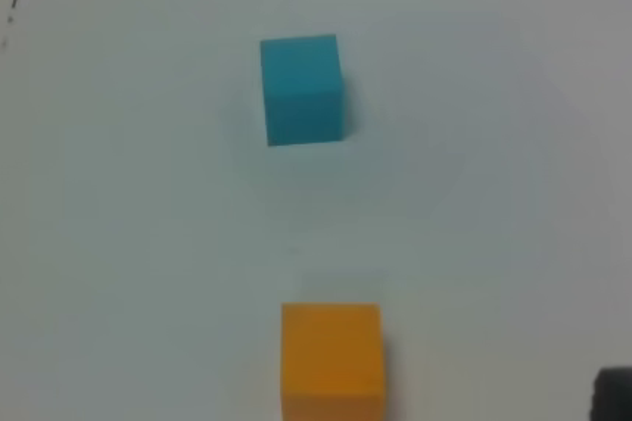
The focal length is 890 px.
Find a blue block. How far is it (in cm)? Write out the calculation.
Pixel: (304, 89)
Edge pixels: (300, 37), (307, 141)
Span in pixels = √((307 − 300)² + (141 − 37)²) = 104 px
True span ≈ 5.4 cm
Depth = focal length × true span / span in pixels = 890 × 5.4 / 104 = 46.2 cm
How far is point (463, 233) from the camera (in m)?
0.429
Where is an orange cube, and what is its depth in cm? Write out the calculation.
Pixel: (330, 342)
Edge pixels: (282, 368), (383, 368)
Span in pixels = 383 − 282 = 101 px
True span ≈ 3.9 cm
Depth = focal length × true span / span in pixels = 890 × 3.9 / 101 = 34.4 cm
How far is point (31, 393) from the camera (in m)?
0.383
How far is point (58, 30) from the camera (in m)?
0.535
